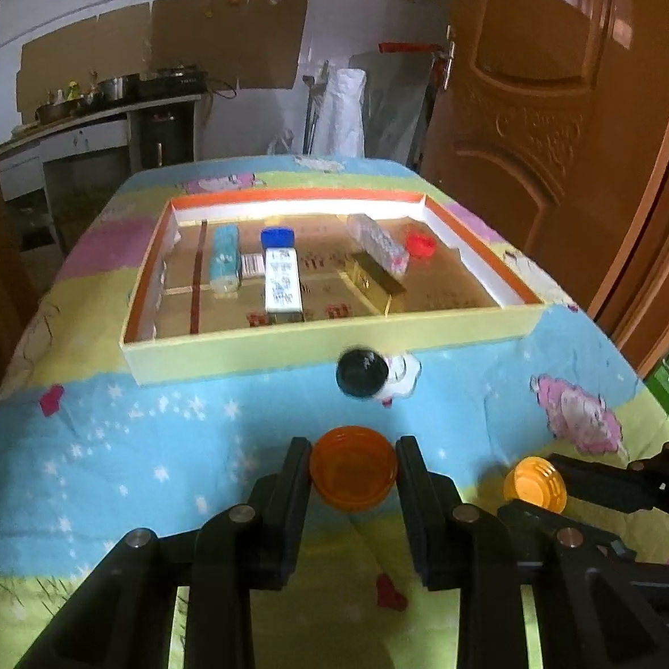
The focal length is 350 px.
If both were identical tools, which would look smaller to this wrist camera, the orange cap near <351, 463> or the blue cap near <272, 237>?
The blue cap
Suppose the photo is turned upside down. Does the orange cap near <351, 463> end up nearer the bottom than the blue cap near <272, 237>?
No
